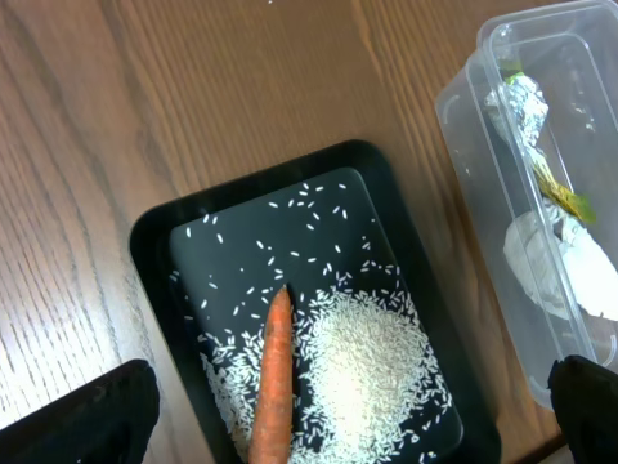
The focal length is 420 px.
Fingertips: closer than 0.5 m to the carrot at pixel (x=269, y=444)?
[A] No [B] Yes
B

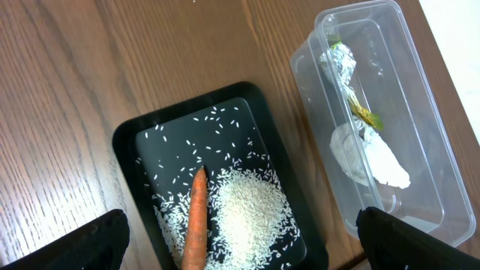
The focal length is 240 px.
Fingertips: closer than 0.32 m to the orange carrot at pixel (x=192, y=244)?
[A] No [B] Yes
B

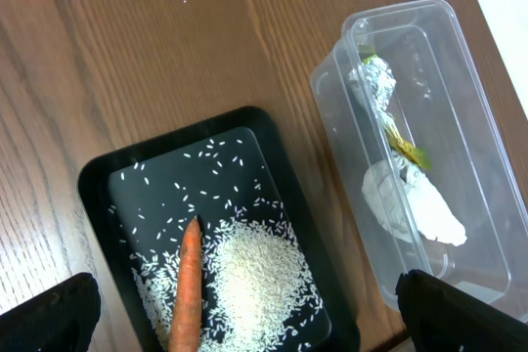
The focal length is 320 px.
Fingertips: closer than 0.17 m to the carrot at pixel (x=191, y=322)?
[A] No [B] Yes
A

